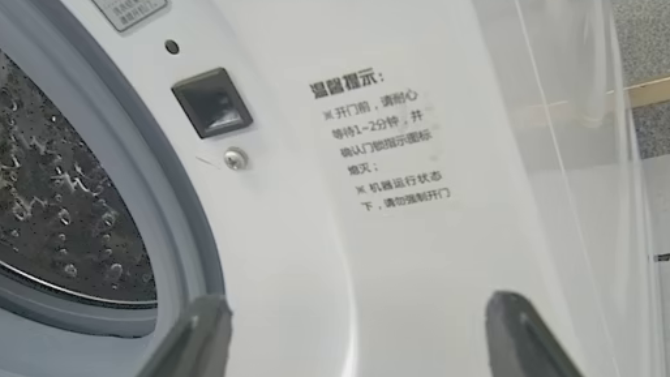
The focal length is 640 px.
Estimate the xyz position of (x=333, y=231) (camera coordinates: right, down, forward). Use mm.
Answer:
(-1, 16, 232)

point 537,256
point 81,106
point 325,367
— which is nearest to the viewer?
point 537,256

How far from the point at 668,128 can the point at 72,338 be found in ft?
2.69

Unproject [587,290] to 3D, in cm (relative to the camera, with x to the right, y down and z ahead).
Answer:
(10.1, 4.0, 24.9)

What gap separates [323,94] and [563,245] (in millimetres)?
101

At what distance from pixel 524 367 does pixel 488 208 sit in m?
0.12

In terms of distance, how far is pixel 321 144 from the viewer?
212 mm

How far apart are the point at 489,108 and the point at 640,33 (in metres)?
0.95

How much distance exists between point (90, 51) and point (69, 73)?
12 mm

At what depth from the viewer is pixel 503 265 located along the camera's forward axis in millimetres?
219

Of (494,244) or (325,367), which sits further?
(325,367)

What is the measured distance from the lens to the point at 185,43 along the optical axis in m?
0.23

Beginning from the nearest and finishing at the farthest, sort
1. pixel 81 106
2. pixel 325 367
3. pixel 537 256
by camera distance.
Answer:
pixel 537 256, pixel 81 106, pixel 325 367

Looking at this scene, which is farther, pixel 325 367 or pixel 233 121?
pixel 325 367

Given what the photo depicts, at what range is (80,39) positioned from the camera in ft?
0.81

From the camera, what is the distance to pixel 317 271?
0.28 metres

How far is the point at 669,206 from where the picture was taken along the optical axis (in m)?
0.84

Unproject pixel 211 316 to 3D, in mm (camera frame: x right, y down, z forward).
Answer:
(-20, 20, 102)

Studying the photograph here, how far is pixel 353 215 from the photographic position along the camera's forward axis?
22.5cm

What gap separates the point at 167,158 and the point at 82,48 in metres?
0.05

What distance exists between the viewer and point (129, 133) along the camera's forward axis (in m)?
0.26

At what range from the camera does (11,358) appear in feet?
1.50

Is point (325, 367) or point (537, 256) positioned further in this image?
point (325, 367)
